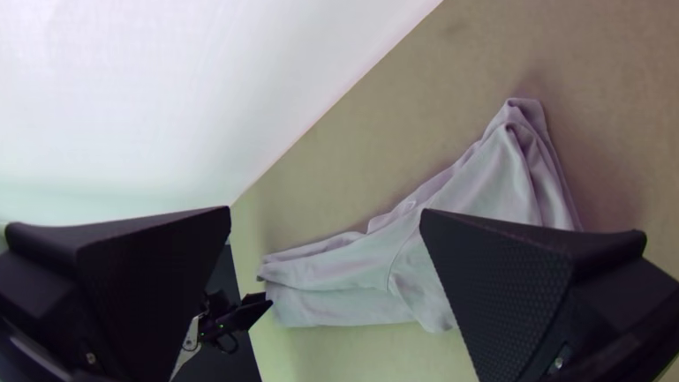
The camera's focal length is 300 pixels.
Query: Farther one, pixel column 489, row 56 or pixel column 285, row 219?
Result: Pixel column 285, row 219.
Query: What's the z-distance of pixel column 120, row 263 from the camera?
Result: 5.2 cm.
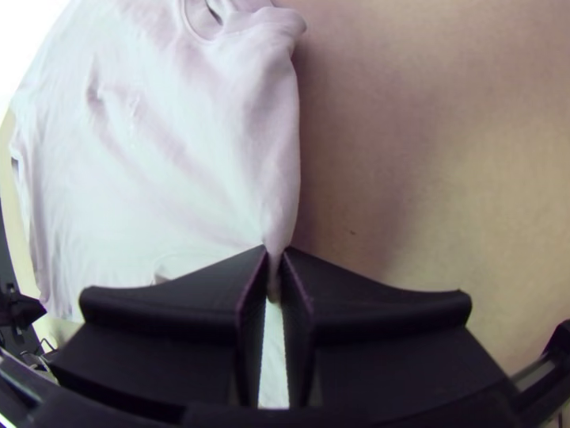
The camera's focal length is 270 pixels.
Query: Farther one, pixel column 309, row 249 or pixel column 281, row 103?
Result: Pixel column 309, row 249.
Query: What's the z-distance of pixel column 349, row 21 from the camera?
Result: 14.3 cm.
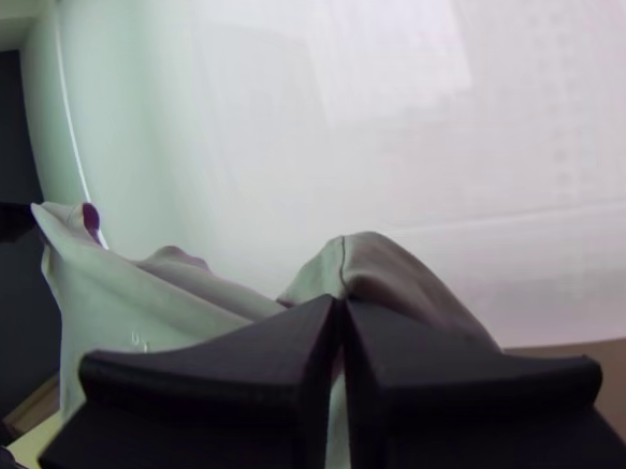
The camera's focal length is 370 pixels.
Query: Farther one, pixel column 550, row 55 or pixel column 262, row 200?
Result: Pixel column 262, row 200.
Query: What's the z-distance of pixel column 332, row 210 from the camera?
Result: 68.1 cm.
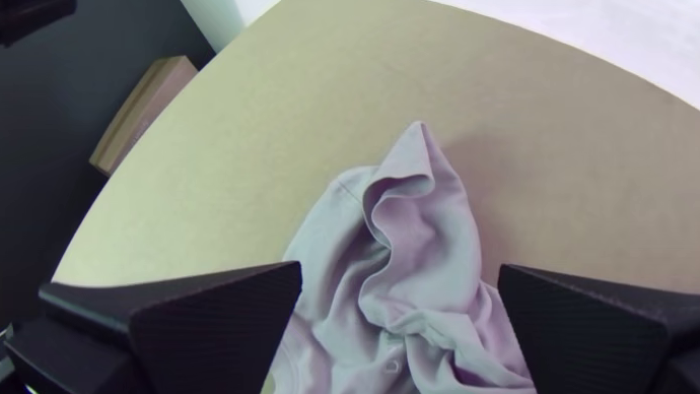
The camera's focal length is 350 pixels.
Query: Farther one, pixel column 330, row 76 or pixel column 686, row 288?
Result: Pixel column 330, row 76.
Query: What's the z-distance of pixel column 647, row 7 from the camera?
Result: 22.0 cm.
